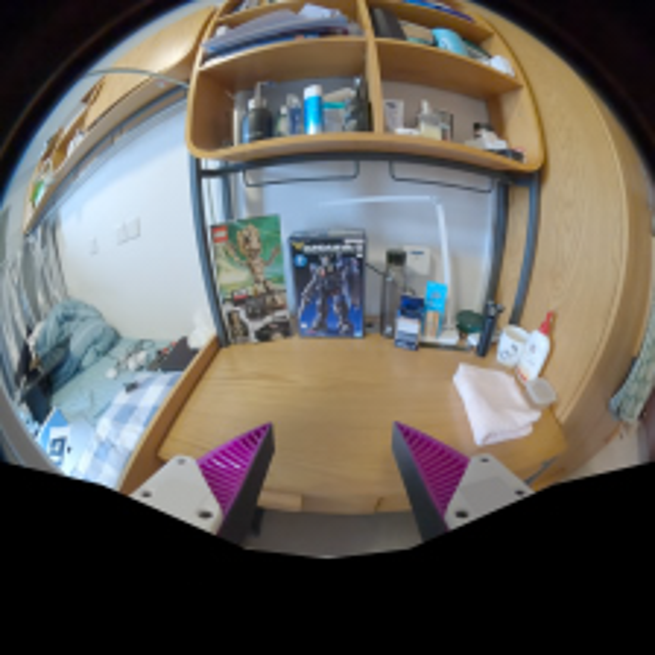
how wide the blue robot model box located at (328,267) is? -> 7.0 in
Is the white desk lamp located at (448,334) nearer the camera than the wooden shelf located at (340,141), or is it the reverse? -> the wooden shelf
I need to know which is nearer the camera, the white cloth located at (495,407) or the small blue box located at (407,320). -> the white cloth
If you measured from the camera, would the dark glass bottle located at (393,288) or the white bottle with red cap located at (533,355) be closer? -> the white bottle with red cap
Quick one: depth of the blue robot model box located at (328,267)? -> 25.4 in
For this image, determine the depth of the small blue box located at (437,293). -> 25.1 in
